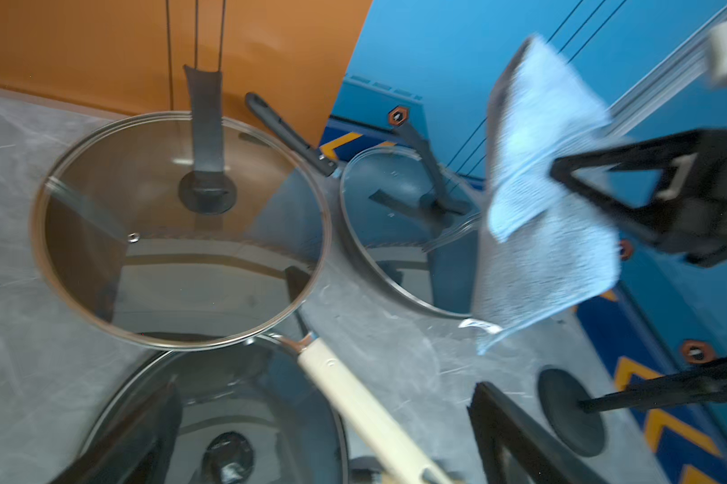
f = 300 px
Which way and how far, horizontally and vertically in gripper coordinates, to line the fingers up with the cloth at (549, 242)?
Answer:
right 16.9 cm and down 2.4 cm
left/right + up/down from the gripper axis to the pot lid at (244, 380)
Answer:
left 9.7 cm and down 21.5 cm
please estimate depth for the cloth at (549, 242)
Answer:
23.0 cm
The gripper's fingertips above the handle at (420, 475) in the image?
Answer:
yes
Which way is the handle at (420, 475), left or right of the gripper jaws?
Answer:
right
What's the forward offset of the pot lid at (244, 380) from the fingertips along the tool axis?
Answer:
17.3 cm
